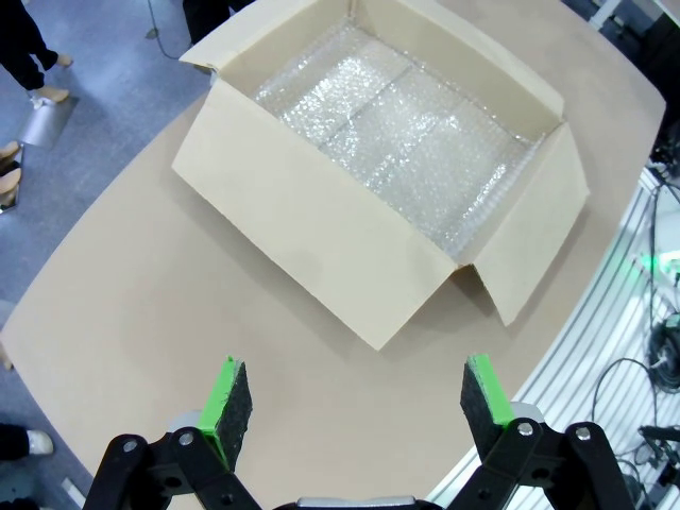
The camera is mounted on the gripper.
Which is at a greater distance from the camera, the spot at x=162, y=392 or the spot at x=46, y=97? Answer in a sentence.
The spot at x=46, y=97 is more distant.
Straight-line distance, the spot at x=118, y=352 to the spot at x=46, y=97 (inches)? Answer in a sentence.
My estimate is 70.1 inches.
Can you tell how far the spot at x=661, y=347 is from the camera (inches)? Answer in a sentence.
That's 23.1 inches.
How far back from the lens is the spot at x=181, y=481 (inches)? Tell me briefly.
Around 3.7 inches.
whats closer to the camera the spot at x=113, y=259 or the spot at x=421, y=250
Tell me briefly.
The spot at x=421, y=250, by the look of it.
